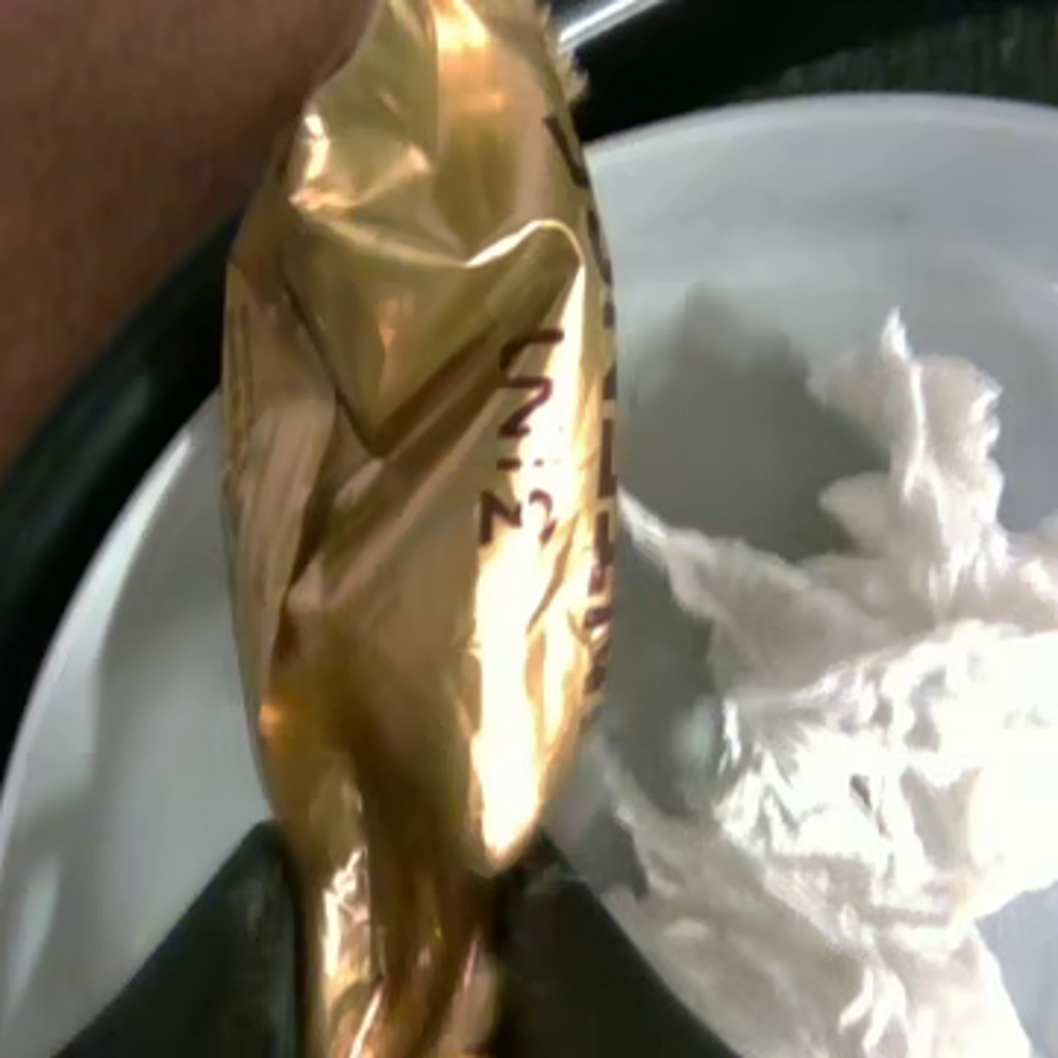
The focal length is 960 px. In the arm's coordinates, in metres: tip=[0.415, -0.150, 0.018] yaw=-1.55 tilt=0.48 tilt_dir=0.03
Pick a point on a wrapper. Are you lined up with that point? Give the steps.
Wrapper: pixel (418, 274)
Going straight down, the gripper lands at: (394, 869)
Gap right in the image ≈ 0.002 m
Gap up in the image ≈ 0.056 m
Image right, in the arm's axes = (cos(yaw), sin(yaw)) = (cos(-1.55), sin(-1.55)) = (0.021, -1.000)
Image up, in the arm's axes = (-sin(yaw), cos(yaw)) = (1.000, 0.021)
Move = gap right × image right + gap up × image up = 0.002 × (0.021, -1.000) + 0.056 × (1.000, 0.021) = (0.056, -0.001) m
Goal = tip + move = (0.415, -0.150) + (0.056, -0.001) = (0.471, -0.151) m
Length of the move = √(0.056² + (-0.001)²) = 0.056 m
Lined up (within 0.02 m)? 0.056 ≥ 0.02, so no
